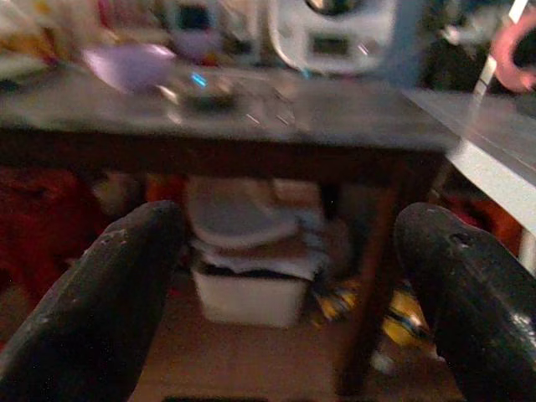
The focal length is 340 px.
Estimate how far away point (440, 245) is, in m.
0.08
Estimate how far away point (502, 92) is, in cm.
74.6
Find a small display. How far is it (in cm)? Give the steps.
Pixel: (324, 45)
Edges: (311, 44), (349, 47)
Apparent span = sqrt((349 - 311)^2 + (47 - 44)^2) = 38 px
Actual span: about 8.9 cm
Depth = focal length * actual span / apparent span = 340 * 8.9 / 38 = 79.6 cm
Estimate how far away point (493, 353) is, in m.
0.06
